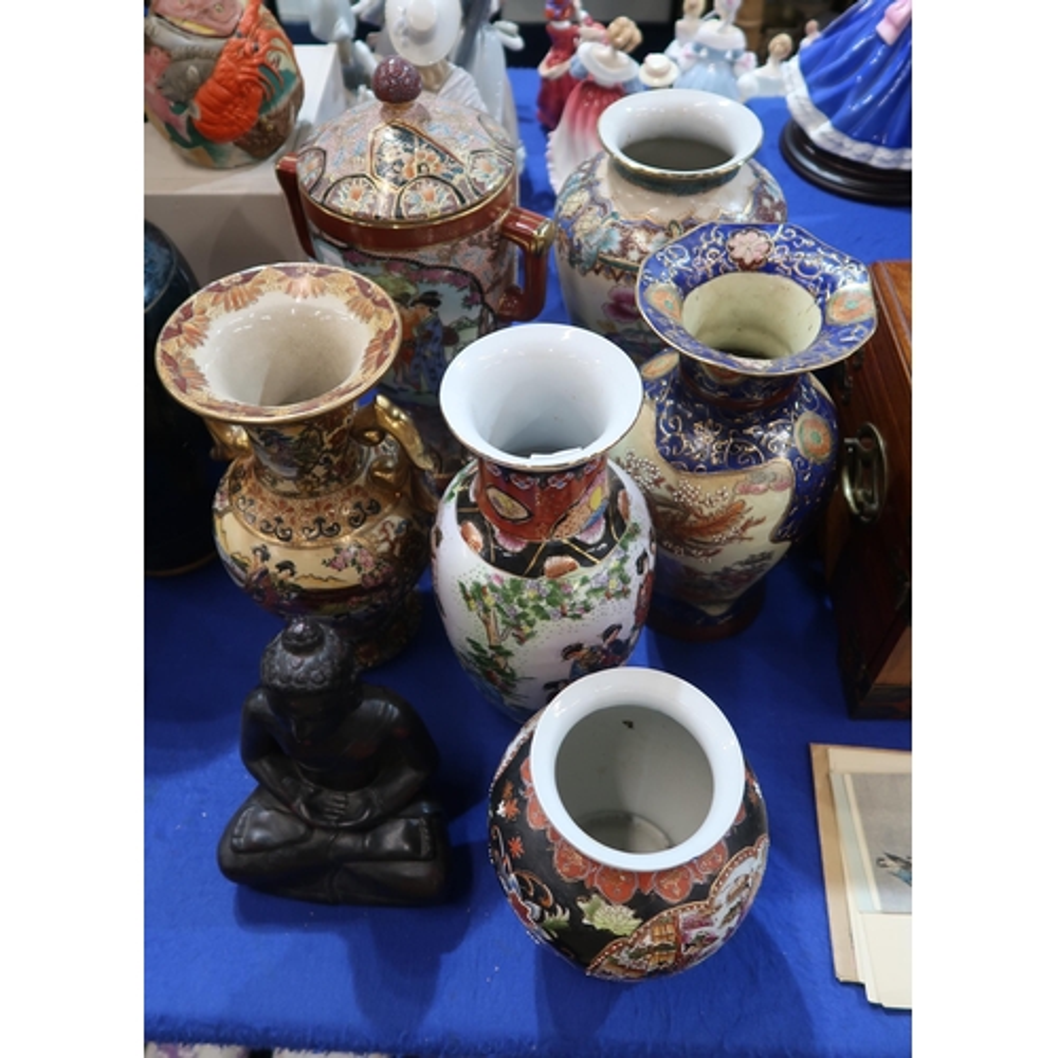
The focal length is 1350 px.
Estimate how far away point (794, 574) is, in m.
1.15
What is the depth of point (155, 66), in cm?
105.3
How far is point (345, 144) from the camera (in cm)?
96.2
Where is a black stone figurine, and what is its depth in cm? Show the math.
Position in the image: (335, 783)
Opposite edges: (290, 621), (367, 902)
Span in the image = √((367 − 290)² + (902 − 621)²) = 291 px
Real span ≈ 19.6 cm
Depth = focal length × real span ÷ span in the image = 1350 × 19.6 ÷ 291 = 90.9 cm
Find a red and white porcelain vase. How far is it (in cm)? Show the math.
Position in the image: (542, 515)
Opposite edges: (521, 722), (542, 324)
Span in the image = √((542 − 521)² + (722 − 324)²) = 399 px
Real span ≈ 25.7 cm
Depth = focal length × real span ÷ span in the image = 1350 × 25.7 ÷ 399 = 87.0 cm
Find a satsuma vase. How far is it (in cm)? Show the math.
Position in the image: (309, 445)
Opposite edges: (250, 271), (377, 661)
Span in the image = √((377 − 250)² + (661 − 271)²) = 410 px
Real span ≈ 27.8 cm
Depth = focal length × real span ÷ span in the image = 1350 × 27.8 ÷ 410 = 91.5 cm
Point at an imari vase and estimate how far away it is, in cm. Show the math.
Position in the image: (737, 411)
Opposite edges: (699, 635), (771, 225)
Span in the image = √((771 − 699)² + (635 − 225)²) = 416 px
Real span ≈ 28.3 cm
Depth = focal length × real span ÷ span in the image = 1350 × 28.3 ÷ 416 = 91.8 cm
